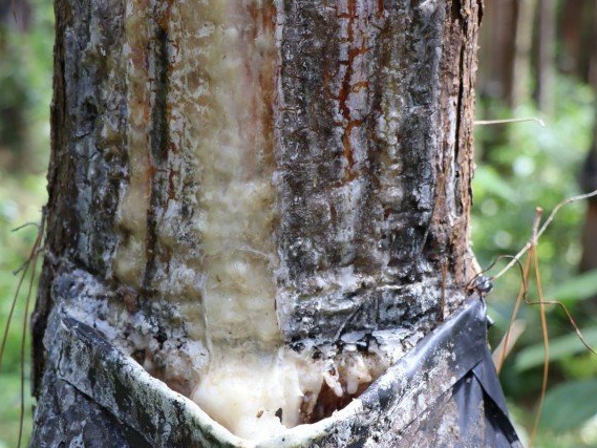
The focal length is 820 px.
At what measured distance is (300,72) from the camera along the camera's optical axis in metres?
0.73

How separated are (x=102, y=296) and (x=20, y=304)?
11.3 ft

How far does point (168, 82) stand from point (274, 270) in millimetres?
199

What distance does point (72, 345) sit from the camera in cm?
81

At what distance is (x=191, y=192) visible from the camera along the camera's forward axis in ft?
2.51

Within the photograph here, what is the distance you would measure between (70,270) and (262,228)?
9.4 inches

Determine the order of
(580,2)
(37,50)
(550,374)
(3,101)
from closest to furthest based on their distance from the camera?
(550,374) < (3,101) < (37,50) < (580,2)

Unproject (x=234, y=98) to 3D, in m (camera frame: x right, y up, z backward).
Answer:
(-0.06, 0.11, -0.74)

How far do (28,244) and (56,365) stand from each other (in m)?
4.25

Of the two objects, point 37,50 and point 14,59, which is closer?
point 14,59

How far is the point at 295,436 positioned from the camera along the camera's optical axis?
0.68 m

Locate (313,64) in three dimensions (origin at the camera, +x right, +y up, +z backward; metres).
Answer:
(0.01, 0.14, -0.73)

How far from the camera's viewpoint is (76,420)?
797 mm

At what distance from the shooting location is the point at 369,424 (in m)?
0.72

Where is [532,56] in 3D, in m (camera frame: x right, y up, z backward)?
(3.99, 2.86, -13.97)

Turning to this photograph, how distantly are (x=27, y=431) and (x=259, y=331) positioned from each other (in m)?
2.19

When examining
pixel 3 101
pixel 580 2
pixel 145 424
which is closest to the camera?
pixel 145 424

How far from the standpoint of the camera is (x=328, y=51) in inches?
28.8

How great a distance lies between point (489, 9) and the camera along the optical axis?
7.49m

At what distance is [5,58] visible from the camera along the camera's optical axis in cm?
741

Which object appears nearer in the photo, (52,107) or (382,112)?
(382,112)

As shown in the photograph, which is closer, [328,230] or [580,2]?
[328,230]

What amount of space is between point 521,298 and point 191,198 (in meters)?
0.46
